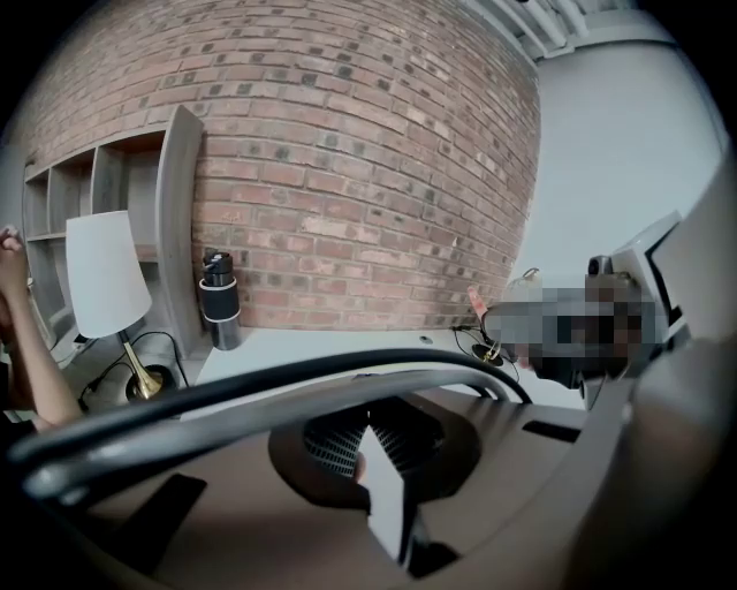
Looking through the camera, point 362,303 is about 59.4cm away.
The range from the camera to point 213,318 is 33.4cm.
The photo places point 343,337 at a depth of 58.6cm.
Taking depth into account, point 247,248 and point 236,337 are 24.3cm apart.
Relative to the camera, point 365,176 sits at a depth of 43.1cm.
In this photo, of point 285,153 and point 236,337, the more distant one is point 236,337.
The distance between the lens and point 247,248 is 41.1cm.
